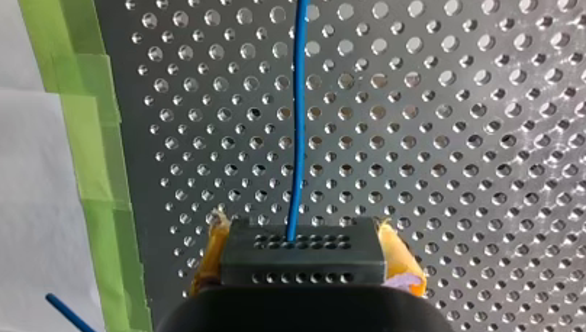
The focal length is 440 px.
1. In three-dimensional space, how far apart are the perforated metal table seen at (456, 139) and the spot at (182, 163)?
about 0.185 m
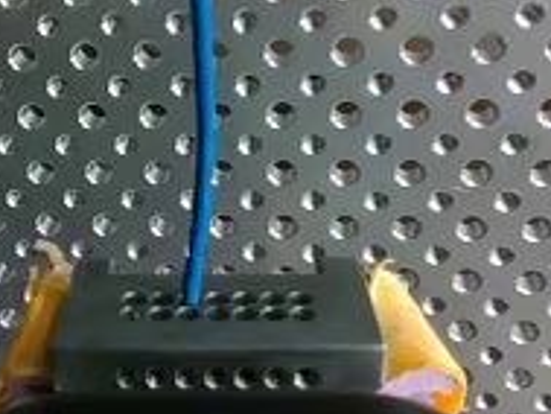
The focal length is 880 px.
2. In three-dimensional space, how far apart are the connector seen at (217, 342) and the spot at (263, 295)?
about 0.013 m
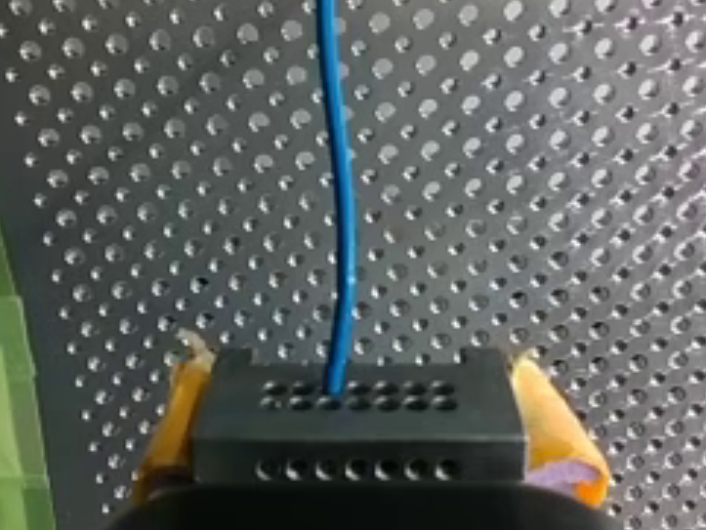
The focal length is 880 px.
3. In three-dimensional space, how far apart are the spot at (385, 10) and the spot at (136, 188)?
about 0.145 m
